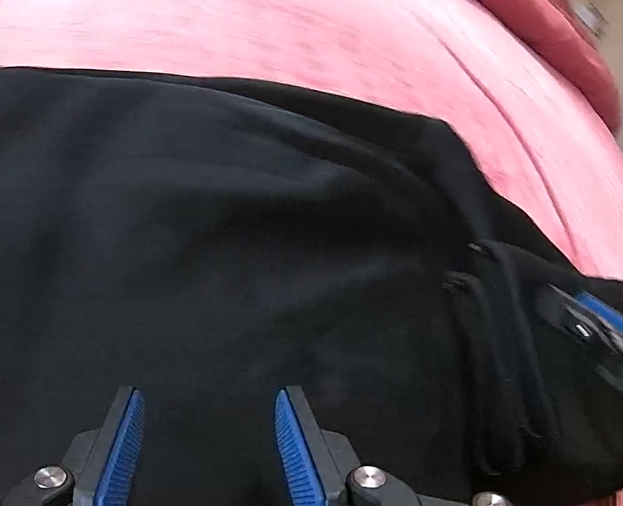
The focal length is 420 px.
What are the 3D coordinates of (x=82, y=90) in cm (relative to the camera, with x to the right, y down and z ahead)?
(-11.6, -9.0, 19.1)

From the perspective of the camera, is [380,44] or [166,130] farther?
[380,44]

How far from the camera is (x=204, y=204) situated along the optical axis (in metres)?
0.178

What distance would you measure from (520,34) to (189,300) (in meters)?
1.314

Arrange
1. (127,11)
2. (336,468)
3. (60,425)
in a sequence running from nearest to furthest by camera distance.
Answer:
1. (336,468)
2. (60,425)
3. (127,11)

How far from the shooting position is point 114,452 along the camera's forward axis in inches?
3.11

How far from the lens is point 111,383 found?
0.131m

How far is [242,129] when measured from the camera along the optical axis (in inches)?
8.46

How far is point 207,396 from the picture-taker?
145 mm

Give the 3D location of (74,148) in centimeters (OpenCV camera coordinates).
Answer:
(-10.8, -5.2, 17.4)

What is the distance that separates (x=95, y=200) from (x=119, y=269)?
3.4cm

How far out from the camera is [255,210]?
0.615 ft

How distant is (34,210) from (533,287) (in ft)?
0.804

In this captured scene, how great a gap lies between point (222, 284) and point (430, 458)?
0.373ft

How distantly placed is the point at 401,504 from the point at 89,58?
0.268 metres

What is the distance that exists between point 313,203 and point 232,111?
0.069 metres

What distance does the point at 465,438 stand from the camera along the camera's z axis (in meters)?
0.172

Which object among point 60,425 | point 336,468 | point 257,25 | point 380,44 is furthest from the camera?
point 380,44

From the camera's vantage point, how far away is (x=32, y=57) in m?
0.198

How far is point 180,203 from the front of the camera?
0.572ft

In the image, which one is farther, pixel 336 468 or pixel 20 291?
pixel 20 291

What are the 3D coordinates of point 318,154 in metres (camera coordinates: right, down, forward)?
(0.005, -0.052, 0.225)
